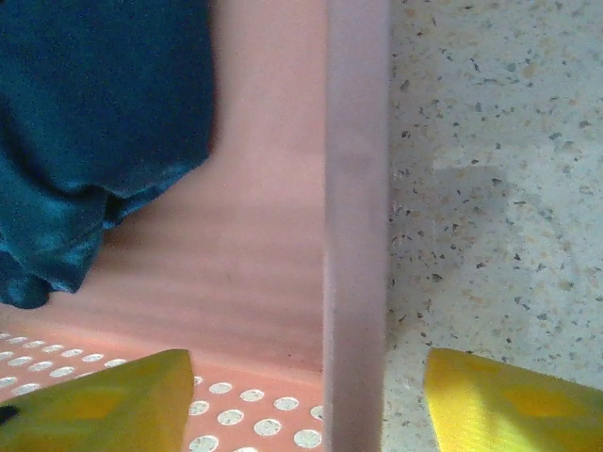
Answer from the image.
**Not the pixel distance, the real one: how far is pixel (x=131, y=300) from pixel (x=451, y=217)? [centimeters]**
Around 15.7 centimeters

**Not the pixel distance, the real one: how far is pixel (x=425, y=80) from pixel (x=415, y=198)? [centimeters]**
Around 4.3 centimeters

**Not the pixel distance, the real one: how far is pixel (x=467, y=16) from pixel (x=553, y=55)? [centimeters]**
Around 3.1 centimeters

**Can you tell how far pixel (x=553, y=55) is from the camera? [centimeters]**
Around 11.9 centimeters

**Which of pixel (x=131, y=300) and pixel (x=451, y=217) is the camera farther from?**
Pixel (x=131, y=300)

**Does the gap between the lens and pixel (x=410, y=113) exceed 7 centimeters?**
Yes

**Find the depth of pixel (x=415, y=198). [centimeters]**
Around 13.9 centimeters

